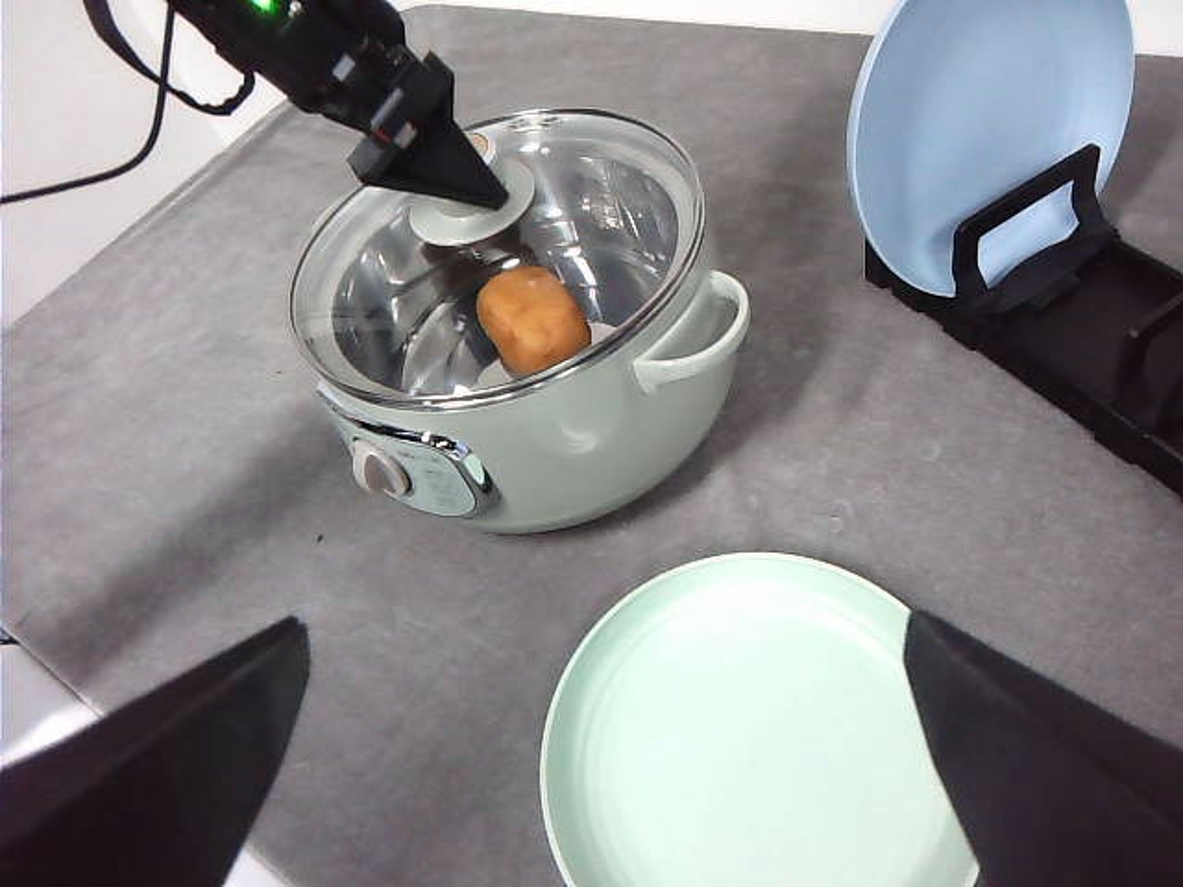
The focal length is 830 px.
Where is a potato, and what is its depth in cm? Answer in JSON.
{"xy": [533, 318], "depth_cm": 47.9}
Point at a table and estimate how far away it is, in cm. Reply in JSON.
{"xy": [220, 479], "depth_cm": 60.2}
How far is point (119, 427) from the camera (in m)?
0.665
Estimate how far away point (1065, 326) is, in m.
0.499
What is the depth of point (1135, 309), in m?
0.496
